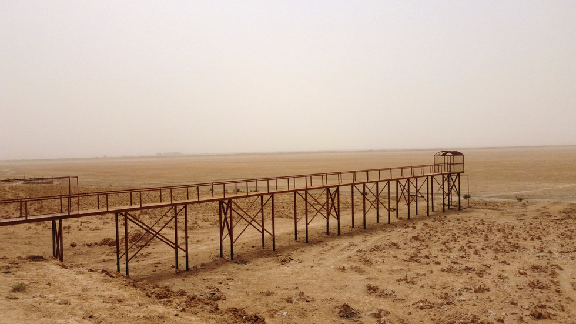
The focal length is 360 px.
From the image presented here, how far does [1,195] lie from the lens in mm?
37406

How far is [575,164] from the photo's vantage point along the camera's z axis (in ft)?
234

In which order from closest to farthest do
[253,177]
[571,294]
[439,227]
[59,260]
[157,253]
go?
[571,294] → [59,260] → [157,253] → [439,227] → [253,177]

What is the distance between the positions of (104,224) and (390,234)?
65.7 feet

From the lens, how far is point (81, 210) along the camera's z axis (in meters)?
16.7

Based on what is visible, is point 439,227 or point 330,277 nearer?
point 330,277

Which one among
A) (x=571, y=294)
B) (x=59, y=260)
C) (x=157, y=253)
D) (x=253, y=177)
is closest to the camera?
(x=571, y=294)

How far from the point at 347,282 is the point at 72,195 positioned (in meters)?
11.7

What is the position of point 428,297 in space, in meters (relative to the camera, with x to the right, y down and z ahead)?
(5.01, 4.81, 12.90)

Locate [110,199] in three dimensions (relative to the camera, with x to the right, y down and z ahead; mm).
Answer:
(-17725, 3763, 36250)

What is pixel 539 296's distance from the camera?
1262 cm

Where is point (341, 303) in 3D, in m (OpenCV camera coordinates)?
(1.85, 4.92, 12.59)

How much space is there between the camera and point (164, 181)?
58.9 m

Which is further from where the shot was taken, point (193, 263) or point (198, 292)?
point (193, 263)

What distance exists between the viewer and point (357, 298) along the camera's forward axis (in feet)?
42.7

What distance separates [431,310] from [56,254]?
15946 millimetres

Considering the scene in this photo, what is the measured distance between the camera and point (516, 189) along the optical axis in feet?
130

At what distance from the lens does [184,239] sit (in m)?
22.4

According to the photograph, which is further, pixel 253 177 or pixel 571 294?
pixel 253 177

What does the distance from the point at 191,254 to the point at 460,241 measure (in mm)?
14761

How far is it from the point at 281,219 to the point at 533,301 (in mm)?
18642

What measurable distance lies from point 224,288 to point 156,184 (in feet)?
143

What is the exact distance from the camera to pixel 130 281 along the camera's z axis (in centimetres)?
1392
